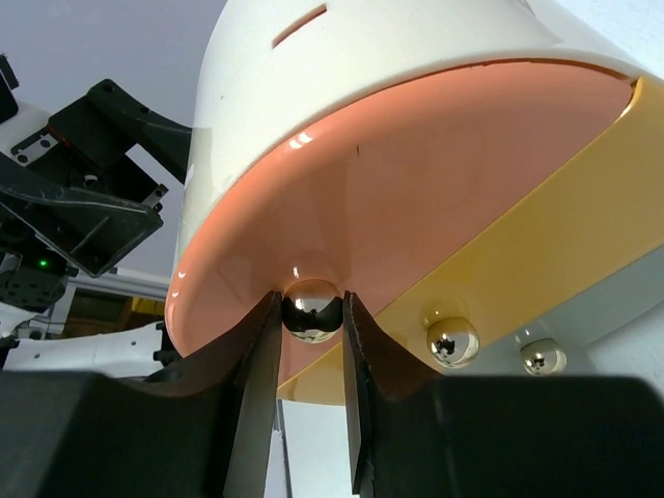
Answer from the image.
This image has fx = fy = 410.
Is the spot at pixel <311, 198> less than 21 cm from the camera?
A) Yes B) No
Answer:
A
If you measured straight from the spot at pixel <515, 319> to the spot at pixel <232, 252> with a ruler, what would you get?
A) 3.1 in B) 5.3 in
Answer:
B
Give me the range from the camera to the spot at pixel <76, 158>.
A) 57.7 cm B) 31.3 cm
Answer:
B
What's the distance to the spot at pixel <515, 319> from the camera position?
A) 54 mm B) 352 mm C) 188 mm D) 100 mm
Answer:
C
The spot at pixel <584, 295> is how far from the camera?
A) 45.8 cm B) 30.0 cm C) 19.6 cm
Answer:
C
